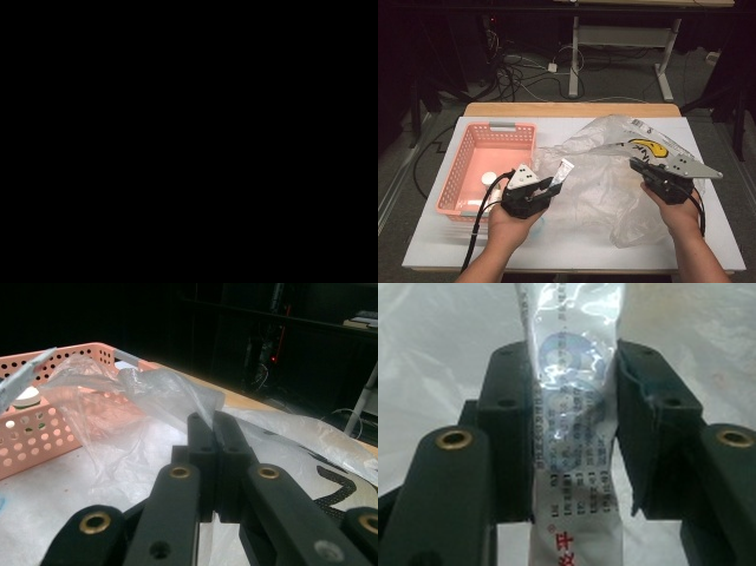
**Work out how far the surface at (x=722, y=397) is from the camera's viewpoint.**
It's roughly 11.2 inches from the lens.

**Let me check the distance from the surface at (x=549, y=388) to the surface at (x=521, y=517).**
Somewhere around 1.2 inches.

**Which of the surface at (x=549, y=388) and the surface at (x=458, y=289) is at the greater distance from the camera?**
The farther one is the surface at (x=458, y=289).

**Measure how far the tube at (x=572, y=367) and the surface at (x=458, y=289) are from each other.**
My estimate is 9.1 inches.

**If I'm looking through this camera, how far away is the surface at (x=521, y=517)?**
Estimated at 3.6 inches.

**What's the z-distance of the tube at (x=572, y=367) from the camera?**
Its depth is about 3.8 inches.

